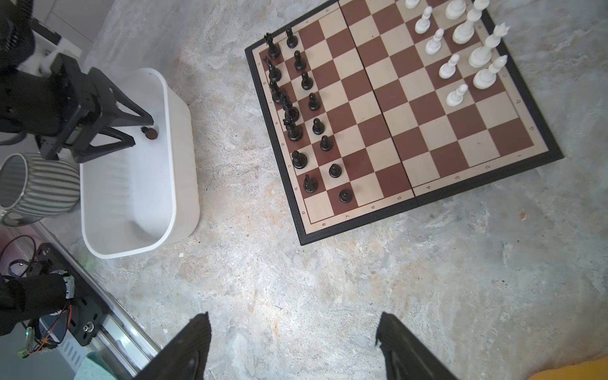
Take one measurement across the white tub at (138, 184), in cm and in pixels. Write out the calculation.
Real span ≈ 17.1 cm
Edge pixels: (80, 167), (194, 156)
Span in pixels = √((194 − 80)² + (167 − 156)²) = 115 px
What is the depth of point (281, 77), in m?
0.31
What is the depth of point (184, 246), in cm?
33.8
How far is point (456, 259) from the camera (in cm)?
24.5
